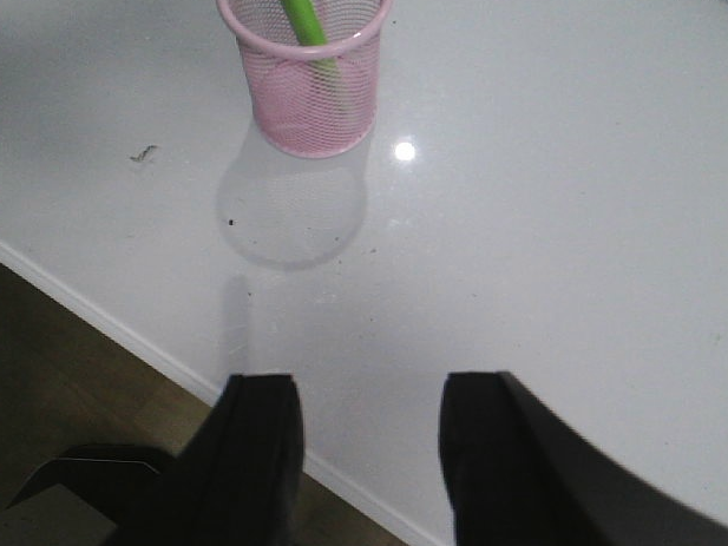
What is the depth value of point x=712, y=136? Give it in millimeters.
383 mm.
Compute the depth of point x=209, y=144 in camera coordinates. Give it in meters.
0.374 m.
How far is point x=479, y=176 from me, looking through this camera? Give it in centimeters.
36.9 cm.
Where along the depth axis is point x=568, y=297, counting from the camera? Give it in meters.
0.342 m.
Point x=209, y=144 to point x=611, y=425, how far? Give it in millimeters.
290 mm.
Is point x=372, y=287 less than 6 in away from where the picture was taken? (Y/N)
N.
